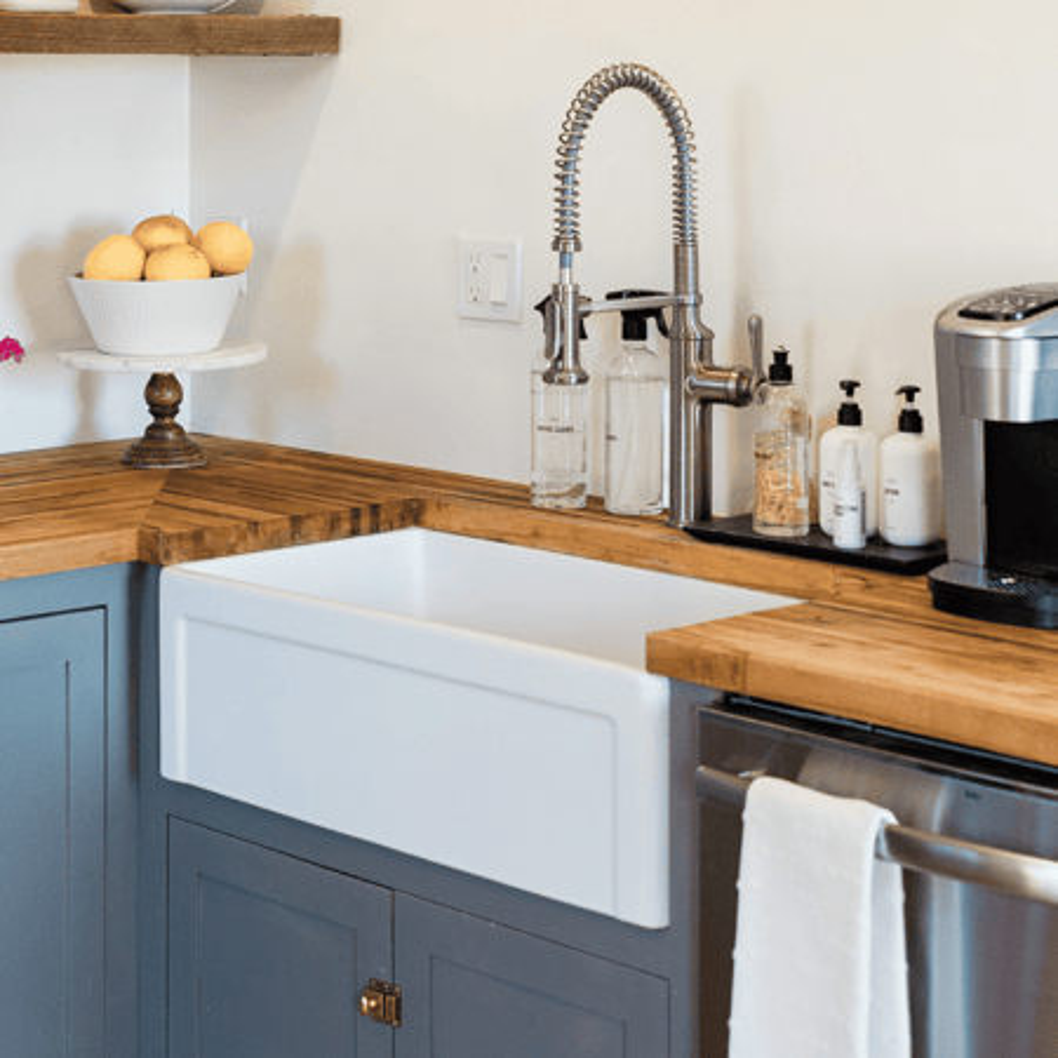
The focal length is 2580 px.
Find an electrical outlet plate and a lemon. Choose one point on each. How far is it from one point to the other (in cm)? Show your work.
Electrical outlet plate: pixel (490, 280), depth ≈ 352.9 cm
Lemon: pixel (177, 264), depth ≈ 349.8 cm
Difference across the image ≈ 42.4 cm
Depth difference = 352.9 − 349.8 = 3.1 cm
Straight-line distance = √(difference across the image² + depth difference²) = √(42.4² + 3.1²) = 42.5 cm
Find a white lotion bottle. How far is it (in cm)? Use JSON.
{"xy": [911, 480], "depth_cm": 304.7}
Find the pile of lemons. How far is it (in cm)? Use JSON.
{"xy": [170, 252], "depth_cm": 350.5}
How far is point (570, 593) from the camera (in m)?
3.280
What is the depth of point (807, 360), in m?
3.215
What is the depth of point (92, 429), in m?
3.851
